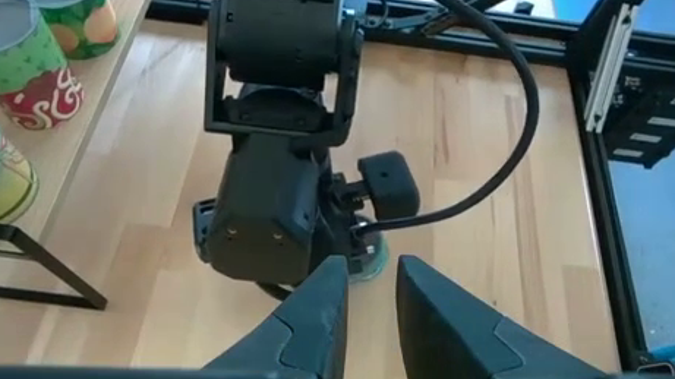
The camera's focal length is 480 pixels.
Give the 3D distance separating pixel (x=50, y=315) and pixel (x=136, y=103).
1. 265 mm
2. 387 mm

1. 265 mm

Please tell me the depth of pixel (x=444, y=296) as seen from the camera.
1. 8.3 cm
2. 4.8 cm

1. 8.3 cm

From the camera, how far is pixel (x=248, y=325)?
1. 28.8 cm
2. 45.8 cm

2. 45.8 cm

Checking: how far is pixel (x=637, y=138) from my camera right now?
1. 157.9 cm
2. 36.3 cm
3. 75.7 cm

3. 75.7 cm

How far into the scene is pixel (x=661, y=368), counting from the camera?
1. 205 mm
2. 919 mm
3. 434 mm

3. 434 mm

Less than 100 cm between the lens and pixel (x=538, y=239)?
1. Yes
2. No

1. Yes

